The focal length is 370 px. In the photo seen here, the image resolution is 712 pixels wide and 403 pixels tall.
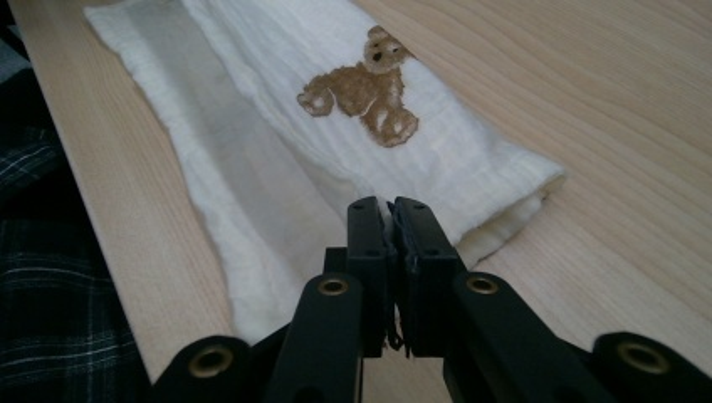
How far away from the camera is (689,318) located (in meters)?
0.134

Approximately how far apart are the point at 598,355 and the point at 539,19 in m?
0.238

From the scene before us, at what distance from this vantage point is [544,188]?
15.4cm

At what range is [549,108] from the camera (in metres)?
0.190

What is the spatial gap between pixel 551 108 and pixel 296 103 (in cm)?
13.4

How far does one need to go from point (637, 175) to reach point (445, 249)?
0.145 metres

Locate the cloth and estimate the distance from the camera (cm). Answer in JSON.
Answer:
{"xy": [277, 109], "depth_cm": 19.2}

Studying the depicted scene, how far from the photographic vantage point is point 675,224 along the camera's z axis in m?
0.153

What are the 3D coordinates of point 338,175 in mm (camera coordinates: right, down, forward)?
(-8, -12, 166)

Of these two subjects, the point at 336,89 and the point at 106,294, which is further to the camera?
the point at 106,294

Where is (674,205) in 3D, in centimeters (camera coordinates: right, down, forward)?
(13.9, 0.2, 15.8)

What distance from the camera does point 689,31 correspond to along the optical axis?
216 millimetres

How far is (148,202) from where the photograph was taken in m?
0.172

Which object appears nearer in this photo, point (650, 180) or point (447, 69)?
point (650, 180)

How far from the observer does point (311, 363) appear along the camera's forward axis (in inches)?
2.01

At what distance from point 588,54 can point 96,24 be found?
0.319 metres

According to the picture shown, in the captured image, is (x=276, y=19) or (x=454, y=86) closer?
(x=454, y=86)

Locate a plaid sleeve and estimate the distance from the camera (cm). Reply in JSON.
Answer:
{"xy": [51, 277], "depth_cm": 21.3}

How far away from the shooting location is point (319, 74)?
0.667 feet
